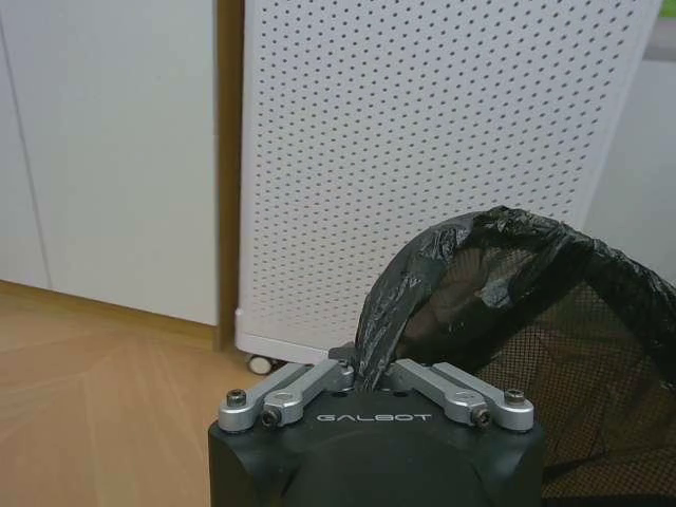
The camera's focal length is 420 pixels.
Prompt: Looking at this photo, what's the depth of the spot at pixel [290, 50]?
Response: 61.0 centimetres

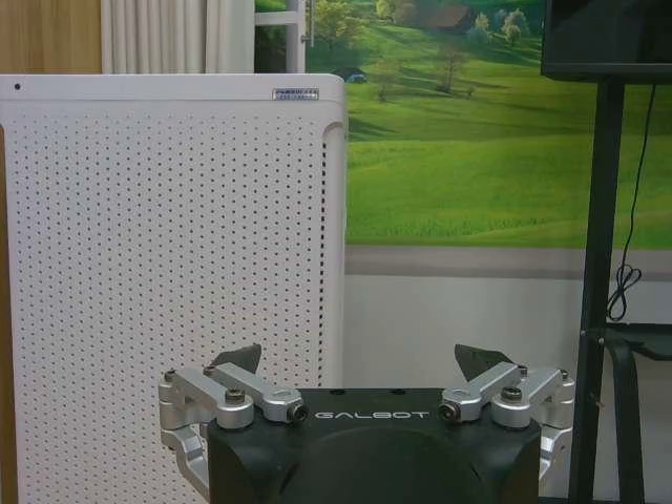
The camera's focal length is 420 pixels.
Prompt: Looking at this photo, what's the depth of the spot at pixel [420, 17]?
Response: 110.4 centimetres

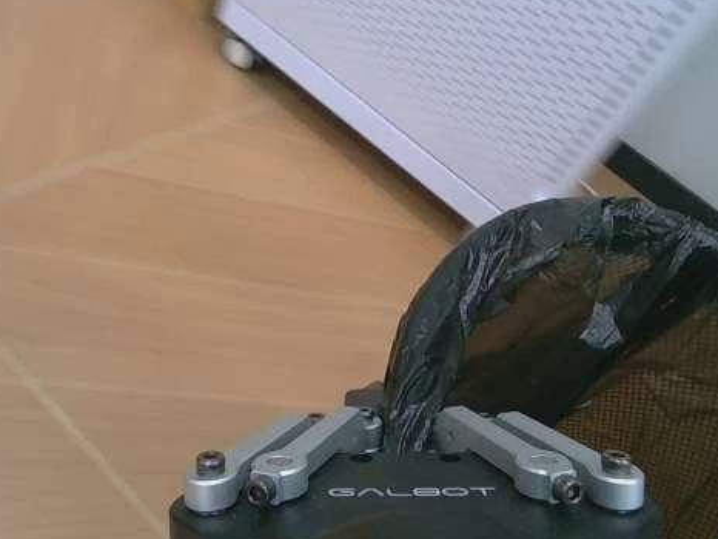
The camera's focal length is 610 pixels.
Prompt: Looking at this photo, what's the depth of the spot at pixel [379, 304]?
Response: 72.3 centimetres

